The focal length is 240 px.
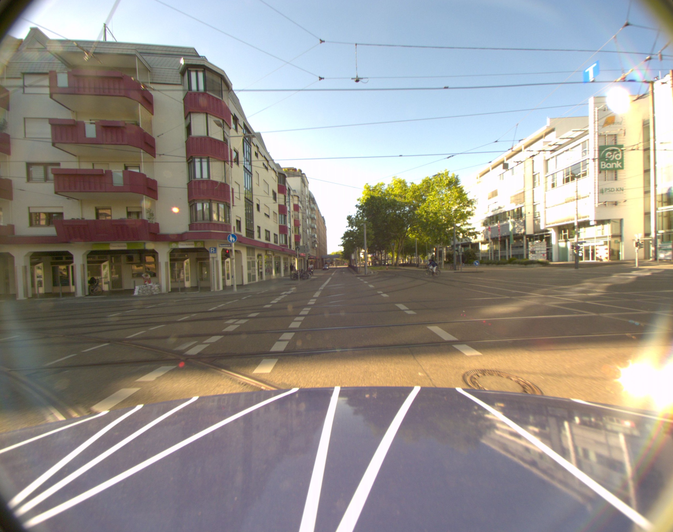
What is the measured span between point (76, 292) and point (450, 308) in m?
21.6

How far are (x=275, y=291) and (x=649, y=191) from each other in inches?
2037

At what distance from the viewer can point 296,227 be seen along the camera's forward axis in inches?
1707

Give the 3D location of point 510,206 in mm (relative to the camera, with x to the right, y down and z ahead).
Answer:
(40067, -14457, 54998)

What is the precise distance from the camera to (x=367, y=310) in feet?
26.4

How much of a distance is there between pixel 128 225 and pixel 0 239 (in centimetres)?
752

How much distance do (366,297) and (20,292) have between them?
70.6 ft

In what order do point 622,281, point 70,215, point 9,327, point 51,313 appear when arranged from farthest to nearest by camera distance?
point 70,215
point 622,281
point 51,313
point 9,327

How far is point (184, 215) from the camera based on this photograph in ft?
51.3

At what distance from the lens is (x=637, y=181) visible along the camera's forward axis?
3559cm

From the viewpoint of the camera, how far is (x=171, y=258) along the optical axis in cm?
1927

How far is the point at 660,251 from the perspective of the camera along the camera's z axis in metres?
32.1

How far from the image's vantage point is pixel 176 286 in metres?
19.2

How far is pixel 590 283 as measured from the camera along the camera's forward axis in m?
12.9

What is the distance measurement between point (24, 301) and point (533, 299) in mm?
27189

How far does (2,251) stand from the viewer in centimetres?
1459

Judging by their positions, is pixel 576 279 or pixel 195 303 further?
pixel 576 279

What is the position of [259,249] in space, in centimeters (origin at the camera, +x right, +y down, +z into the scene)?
(-799, -195, 2412)

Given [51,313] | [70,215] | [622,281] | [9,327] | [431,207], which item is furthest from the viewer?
[431,207]

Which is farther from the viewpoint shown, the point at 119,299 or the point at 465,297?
the point at 119,299

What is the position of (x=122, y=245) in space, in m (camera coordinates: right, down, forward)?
(-13.79, -1.48, 15.16)

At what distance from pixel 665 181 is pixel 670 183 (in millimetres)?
685

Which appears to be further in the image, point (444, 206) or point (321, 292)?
point (444, 206)
